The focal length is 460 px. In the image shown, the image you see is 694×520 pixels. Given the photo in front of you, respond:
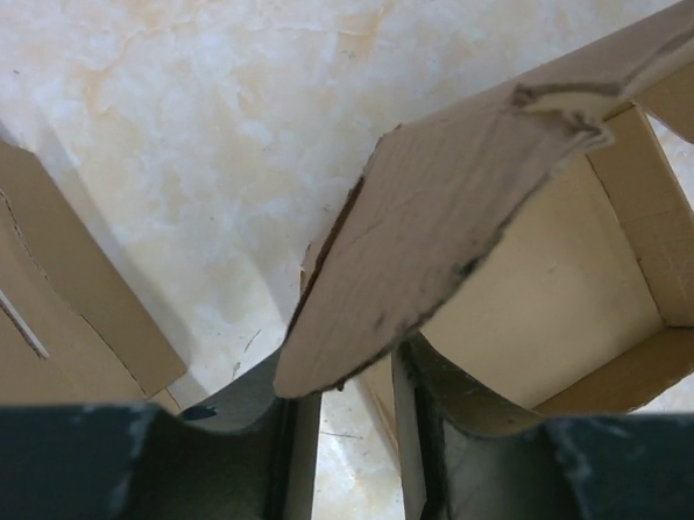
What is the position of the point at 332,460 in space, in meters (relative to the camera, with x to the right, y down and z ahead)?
(-0.010, 0.142, 0.319)

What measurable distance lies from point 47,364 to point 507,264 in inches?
13.02

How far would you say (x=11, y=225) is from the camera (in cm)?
29.7

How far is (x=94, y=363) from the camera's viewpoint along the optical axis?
29.8 cm

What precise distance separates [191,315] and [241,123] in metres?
0.141

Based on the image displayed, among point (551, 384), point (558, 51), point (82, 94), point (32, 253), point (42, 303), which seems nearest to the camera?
point (32, 253)

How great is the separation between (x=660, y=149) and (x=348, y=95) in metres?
0.228

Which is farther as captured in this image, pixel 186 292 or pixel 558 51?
pixel 558 51

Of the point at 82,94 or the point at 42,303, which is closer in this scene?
the point at 42,303

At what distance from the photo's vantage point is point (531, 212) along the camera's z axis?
36.3 cm

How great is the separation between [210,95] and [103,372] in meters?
0.204

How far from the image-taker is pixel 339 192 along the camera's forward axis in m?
0.339

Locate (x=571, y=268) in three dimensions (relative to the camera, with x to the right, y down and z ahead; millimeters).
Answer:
(183, 7, 364)

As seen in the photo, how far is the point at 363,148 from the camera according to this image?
13.59 inches

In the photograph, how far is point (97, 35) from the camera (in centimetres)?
32.2

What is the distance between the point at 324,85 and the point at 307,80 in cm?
1.3

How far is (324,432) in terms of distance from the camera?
0.320 m

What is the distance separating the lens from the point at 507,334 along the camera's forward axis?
0.349 m

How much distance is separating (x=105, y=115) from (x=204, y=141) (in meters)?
0.068

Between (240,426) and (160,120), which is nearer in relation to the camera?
(240,426)

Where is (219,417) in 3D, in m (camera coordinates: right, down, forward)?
(-0.020, 0.024, 0.071)

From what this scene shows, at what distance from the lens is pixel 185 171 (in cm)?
32.2

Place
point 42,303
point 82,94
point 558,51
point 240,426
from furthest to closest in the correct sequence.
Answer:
point 558,51 > point 82,94 > point 42,303 > point 240,426
